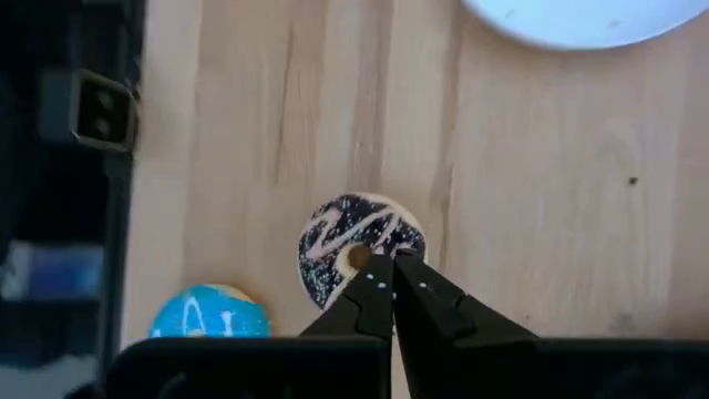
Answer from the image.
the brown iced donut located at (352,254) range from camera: 8.7 inches.
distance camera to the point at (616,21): 8.7 inches.
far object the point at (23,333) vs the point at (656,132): The point at (23,333).
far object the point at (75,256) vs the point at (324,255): The point at (75,256).
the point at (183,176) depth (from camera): 10.2 inches.
